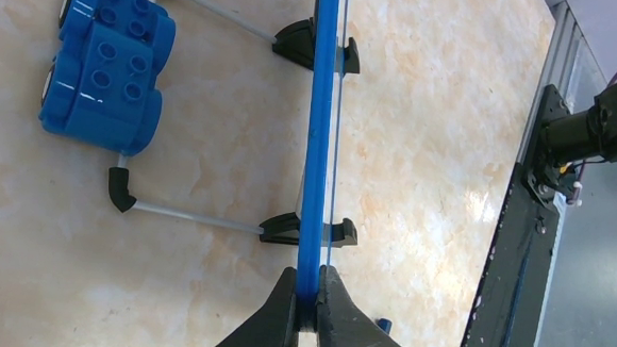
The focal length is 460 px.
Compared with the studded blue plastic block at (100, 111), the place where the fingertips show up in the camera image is lower.
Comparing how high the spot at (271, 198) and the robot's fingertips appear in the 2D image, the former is higher.
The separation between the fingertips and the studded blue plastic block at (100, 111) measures 6.1 in.
